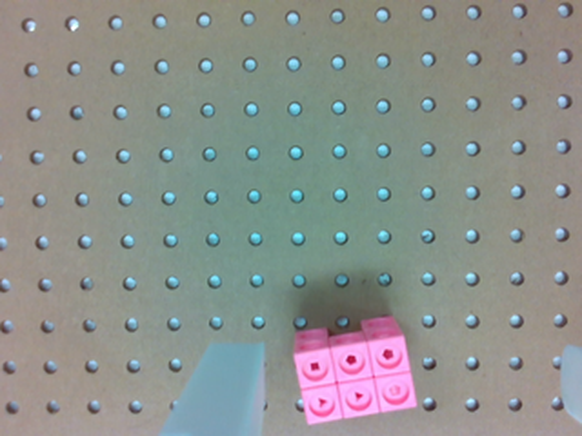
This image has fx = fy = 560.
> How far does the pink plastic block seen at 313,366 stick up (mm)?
40
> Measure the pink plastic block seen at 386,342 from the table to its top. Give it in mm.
40
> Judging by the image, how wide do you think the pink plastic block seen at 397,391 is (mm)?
19
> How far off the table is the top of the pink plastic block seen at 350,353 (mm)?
40
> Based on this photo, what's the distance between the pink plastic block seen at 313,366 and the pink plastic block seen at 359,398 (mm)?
29
